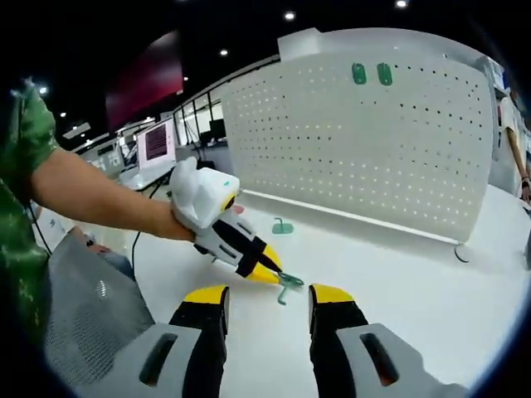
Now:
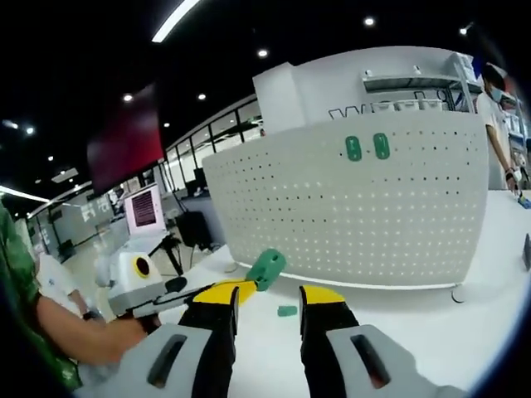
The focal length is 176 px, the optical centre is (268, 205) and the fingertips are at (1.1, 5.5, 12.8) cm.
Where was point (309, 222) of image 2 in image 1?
[315, 151]
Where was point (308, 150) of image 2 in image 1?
[318, 74]
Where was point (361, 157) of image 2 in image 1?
[365, 82]
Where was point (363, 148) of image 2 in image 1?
[368, 75]
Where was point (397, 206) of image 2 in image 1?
[399, 141]
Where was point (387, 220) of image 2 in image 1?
[389, 156]
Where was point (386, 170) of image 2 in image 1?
[388, 97]
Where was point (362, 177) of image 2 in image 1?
[367, 102]
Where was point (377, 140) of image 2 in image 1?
[380, 69]
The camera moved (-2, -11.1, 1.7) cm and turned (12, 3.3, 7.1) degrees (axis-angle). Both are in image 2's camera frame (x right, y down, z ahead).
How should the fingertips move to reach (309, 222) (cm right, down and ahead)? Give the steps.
In image 1: (315, 151)
Lens distortion: too large to triangulate
Depth by eye ≈ 36.9 cm
Right of the camera ≈ 8.9 cm
Down from the camera ≈ 3.7 cm
From the fingertips = (right, down, depth) − fingertips = (8.9, 3.7, 36.9) − (1.1, 5.5, 12.8) = (7.8, -1.8, 24.1) cm
Between the fingers? no
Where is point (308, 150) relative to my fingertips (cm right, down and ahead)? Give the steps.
In image 1: (318, 74)
Lens distortion: too large to triangulate
Depth by eye ≈ 31.3 cm
Right of the camera ≈ 7.5 cm
Down from the camera ≈ -10.3 cm
From the fingertips = (right, down, depth) − fingertips = (7.5, -10.3, 31.3) − (1.1, 5.5, 12.8) = (6.4, -15.8, 18.5) cm
Between the fingers? no
